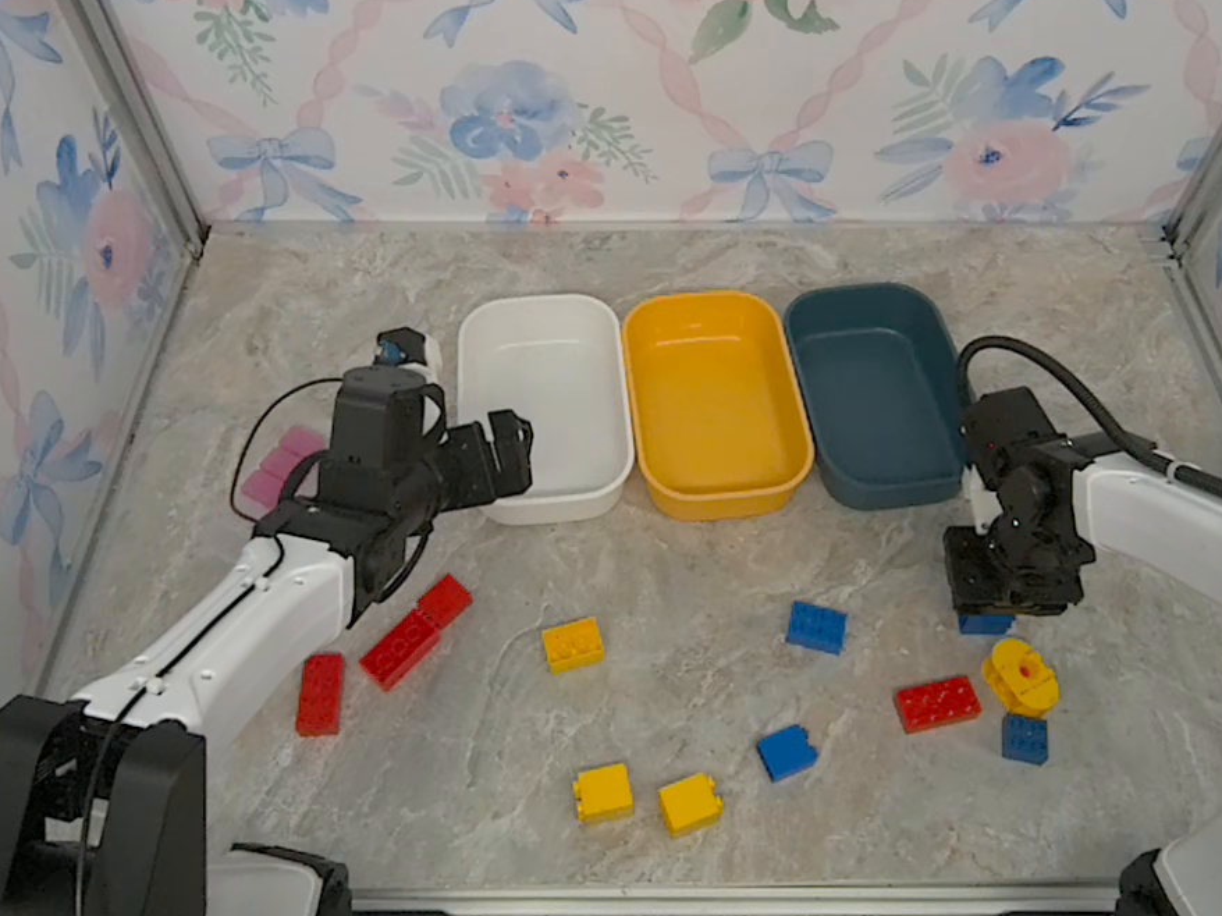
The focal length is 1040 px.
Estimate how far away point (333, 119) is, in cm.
115.1
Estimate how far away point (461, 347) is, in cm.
104.2
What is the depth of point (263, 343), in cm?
112.8
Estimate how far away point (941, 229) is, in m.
1.24
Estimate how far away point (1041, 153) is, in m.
1.19
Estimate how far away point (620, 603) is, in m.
0.94
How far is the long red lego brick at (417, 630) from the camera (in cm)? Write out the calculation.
True size ≈ 11.3 cm
Opposite edges: (370, 677), (464, 583)
Apparent size = √((464 − 370)² + (677 − 583)²) = 133 px
Depth = focal length × true size ÷ apparent size = 1040 × 11.3 ÷ 133 = 88.4 cm
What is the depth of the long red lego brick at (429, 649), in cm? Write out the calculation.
True size ≈ 10.2 cm
Opposite edges: (386, 692), (472, 606)
Apparent size = √((472 − 386)² + (692 − 606)²) = 122 px
Depth = focal length × true size ÷ apparent size = 1040 × 10.2 ÷ 122 = 87.0 cm
